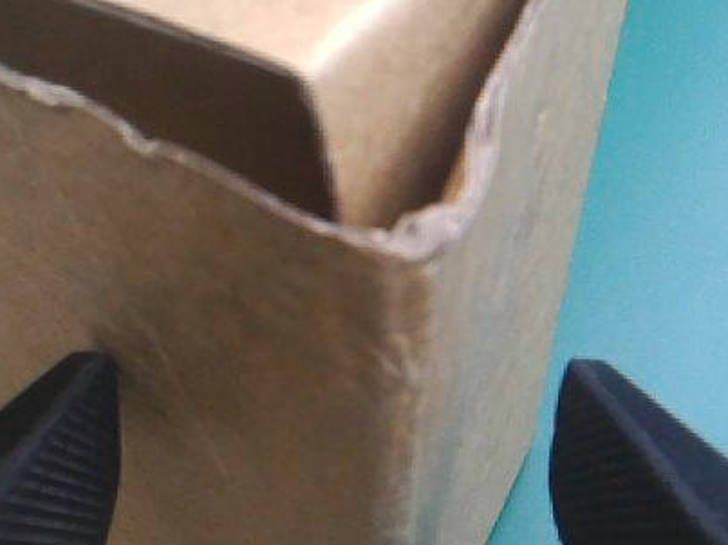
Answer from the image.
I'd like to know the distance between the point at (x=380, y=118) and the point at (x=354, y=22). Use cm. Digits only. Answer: 1.1
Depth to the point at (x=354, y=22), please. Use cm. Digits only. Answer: 7.9
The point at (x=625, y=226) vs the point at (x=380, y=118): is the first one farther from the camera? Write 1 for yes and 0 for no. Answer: 1
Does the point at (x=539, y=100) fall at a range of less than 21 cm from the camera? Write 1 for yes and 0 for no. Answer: 1
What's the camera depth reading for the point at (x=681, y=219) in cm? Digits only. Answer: 30.6
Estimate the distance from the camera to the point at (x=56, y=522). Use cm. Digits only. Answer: 10.0
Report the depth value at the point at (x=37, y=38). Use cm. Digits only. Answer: 9.2
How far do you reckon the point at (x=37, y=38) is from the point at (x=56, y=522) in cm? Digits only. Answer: 5.3
